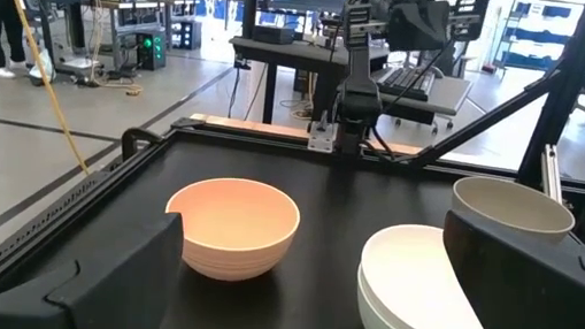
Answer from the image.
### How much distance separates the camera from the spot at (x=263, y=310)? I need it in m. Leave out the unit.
0.394

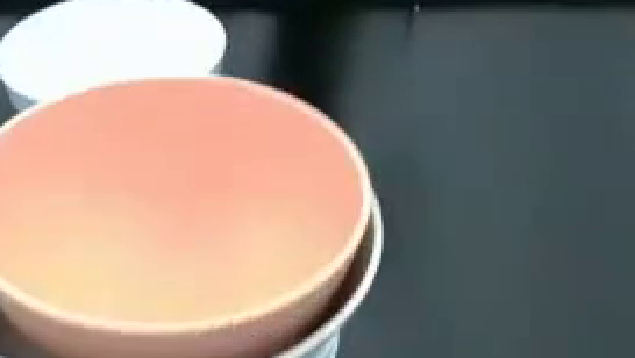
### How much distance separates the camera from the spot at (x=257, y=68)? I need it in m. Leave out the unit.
0.610

